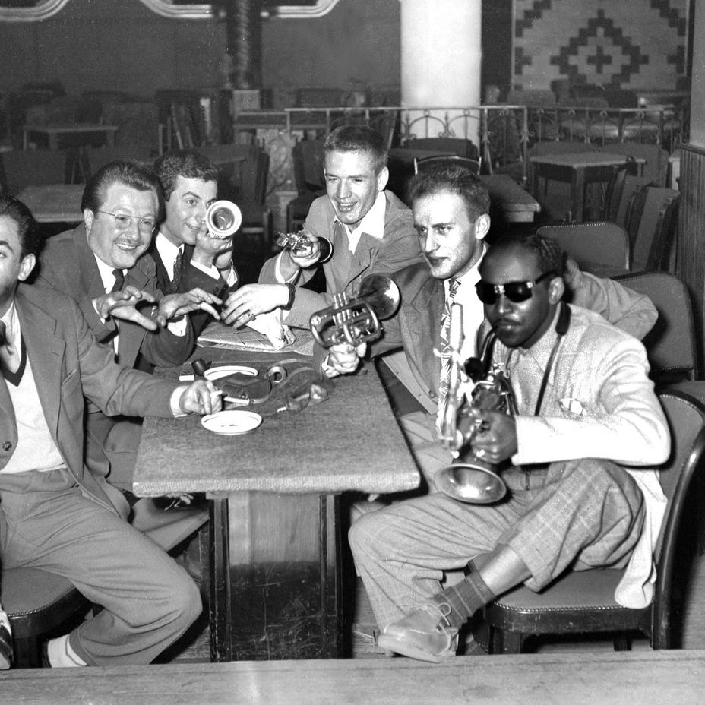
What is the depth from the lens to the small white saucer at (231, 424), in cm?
284.6
